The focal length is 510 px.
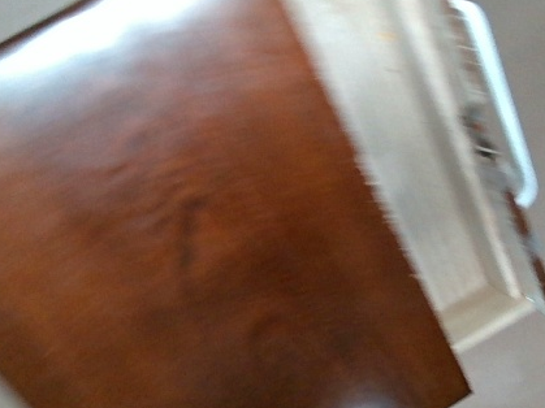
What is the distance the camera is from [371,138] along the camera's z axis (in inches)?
15.23

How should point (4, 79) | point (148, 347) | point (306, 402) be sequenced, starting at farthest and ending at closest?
1. point (306, 402)
2. point (148, 347)
3. point (4, 79)

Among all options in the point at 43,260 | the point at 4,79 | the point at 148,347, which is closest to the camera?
the point at 4,79

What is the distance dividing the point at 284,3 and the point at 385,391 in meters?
0.26

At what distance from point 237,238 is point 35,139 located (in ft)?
0.39

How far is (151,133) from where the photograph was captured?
283mm

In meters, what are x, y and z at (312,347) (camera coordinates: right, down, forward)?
(0.027, 0.096, 0.327)

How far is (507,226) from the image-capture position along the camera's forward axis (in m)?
0.36

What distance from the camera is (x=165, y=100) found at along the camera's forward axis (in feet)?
0.92

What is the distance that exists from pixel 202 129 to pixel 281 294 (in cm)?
11.1

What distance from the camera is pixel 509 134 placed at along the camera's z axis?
13.77 inches

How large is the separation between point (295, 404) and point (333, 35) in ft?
0.86

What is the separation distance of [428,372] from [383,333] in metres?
0.05

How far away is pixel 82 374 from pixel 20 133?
0.15 meters

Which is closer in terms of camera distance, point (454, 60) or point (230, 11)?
point (230, 11)

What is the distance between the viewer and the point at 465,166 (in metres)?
0.36

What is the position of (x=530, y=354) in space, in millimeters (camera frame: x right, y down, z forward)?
(327, 190, 606)

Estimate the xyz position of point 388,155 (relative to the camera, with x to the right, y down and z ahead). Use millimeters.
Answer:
(90, -37, 392)

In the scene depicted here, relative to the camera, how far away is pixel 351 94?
0.38 m

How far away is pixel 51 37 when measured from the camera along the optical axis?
26.6 centimetres

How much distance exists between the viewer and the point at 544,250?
573 mm

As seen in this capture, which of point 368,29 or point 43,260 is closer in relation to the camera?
point 43,260
